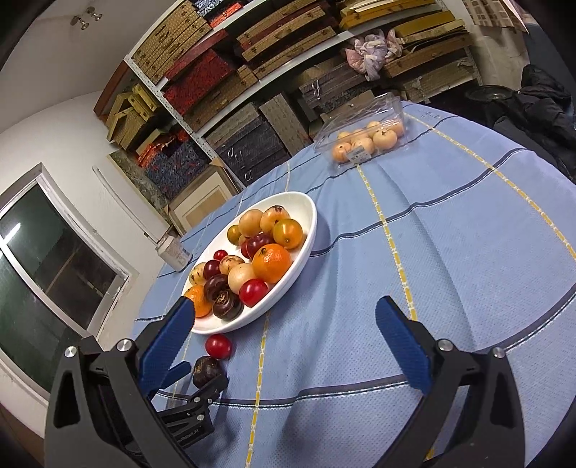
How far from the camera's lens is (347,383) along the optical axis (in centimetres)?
13.4

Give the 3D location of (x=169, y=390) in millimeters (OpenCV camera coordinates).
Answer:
(-170, 226, 233)

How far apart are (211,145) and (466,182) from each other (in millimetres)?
1447

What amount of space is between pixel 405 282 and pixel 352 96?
1234mm

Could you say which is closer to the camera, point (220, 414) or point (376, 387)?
point (376, 387)

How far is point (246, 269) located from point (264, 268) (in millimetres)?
35

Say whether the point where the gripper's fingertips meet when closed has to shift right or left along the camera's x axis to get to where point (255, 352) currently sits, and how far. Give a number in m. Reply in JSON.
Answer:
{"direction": "left", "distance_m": 0.032}

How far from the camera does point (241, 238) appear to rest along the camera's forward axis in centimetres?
35.3

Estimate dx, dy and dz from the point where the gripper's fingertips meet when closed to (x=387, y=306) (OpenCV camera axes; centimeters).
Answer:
(5.0, -0.2, -3.3)

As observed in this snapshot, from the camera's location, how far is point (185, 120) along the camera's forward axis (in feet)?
3.86

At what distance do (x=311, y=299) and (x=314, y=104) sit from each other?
3.984ft

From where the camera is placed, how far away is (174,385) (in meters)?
0.24

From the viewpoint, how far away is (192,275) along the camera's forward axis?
1.090 feet

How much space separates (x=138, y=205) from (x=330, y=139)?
1588 millimetres

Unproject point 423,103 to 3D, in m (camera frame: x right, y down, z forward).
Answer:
(0.796, -0.763, 0.905)

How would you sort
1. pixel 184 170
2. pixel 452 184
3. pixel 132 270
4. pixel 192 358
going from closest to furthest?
pixel 452 184 → pixel 192 358 → pixel 132 270 → pixel 184 170

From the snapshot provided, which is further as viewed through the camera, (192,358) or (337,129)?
(337,129)

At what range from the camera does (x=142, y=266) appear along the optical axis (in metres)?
1.32

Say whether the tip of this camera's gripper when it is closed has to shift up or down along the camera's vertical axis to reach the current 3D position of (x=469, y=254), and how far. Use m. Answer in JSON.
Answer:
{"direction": "up", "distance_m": 0.022}

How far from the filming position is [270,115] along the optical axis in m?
1.19

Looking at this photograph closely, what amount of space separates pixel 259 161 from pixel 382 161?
116.7cm

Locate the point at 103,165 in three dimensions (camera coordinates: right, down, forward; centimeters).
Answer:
(-137.2, -54.2, 118.8)

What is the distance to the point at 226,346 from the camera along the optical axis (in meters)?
0.22

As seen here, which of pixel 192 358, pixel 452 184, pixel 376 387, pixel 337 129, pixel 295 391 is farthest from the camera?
pixel 337 129

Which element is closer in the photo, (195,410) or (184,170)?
(195,410)

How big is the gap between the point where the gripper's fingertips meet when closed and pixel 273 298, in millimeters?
88

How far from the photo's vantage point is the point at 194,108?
3.672 feet
